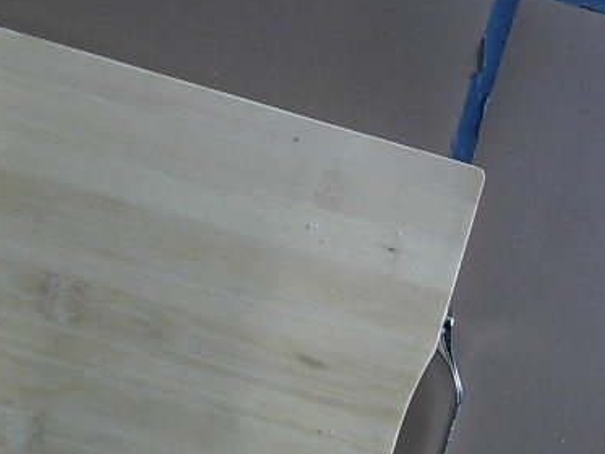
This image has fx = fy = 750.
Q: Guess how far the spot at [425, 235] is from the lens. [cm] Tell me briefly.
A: Depth: 32.1 centimeters.
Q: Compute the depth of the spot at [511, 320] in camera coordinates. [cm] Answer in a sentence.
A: The camera is 32.9 centimeters from the spot at [511, 320].
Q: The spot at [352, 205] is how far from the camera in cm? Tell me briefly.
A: 32.3 centimeters from the camera.
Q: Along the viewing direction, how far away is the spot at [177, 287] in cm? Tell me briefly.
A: Maybe 32.7 centimeters.
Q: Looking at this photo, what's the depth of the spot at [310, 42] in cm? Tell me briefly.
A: About 33.3 centimeters.
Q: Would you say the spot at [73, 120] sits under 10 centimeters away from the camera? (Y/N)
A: N
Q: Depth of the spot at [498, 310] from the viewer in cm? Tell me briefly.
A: Approximately 32.9 centimeters.
